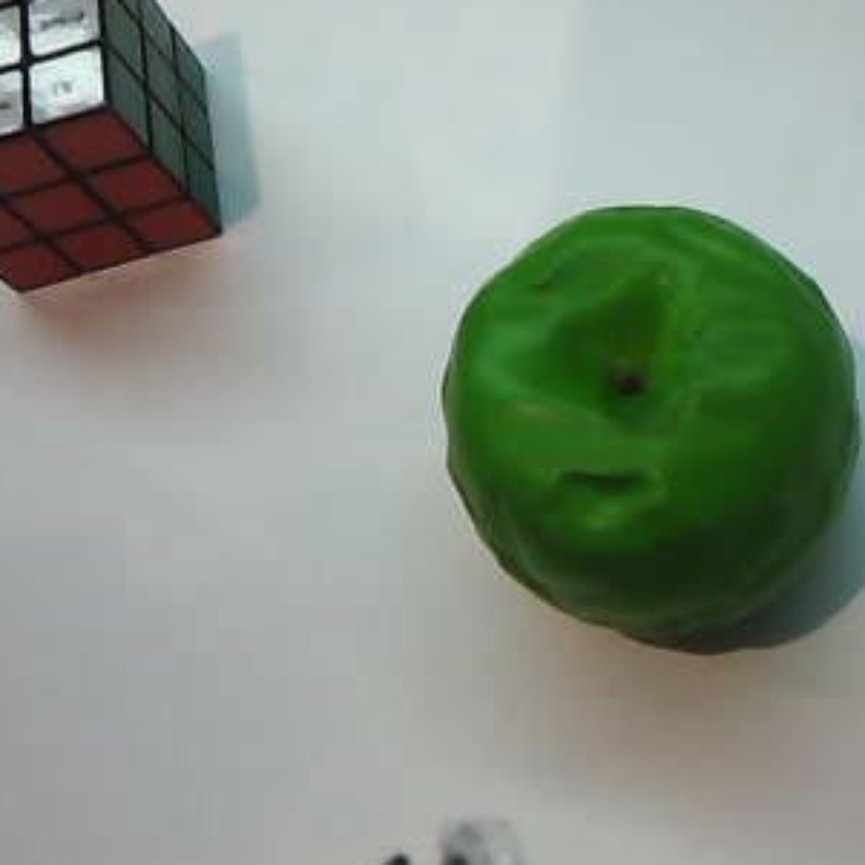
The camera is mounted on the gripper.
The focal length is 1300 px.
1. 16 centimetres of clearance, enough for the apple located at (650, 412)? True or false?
True
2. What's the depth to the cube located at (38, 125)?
Roughly 28.9 centimetres
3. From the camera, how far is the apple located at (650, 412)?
Roughly 22.4 centimetres
